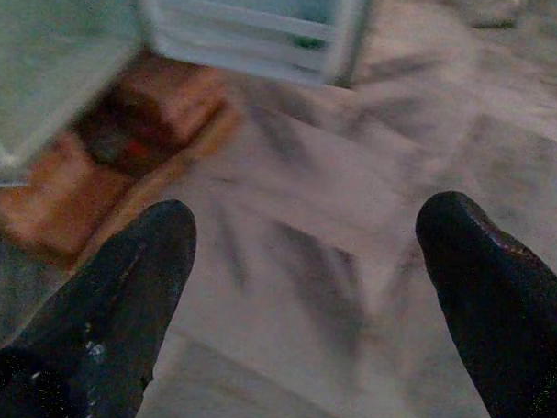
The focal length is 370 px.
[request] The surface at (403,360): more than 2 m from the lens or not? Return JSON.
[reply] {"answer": false}
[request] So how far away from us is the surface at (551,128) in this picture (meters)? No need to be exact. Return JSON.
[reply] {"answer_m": 1.12}
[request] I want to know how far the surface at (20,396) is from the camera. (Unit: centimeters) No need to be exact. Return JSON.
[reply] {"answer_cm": 8}
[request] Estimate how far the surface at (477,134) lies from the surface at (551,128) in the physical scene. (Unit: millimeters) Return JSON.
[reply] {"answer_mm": 255}
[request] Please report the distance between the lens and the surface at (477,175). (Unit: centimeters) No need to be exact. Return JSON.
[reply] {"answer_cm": 99}
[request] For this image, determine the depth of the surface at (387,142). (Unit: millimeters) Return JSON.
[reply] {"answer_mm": 1030}
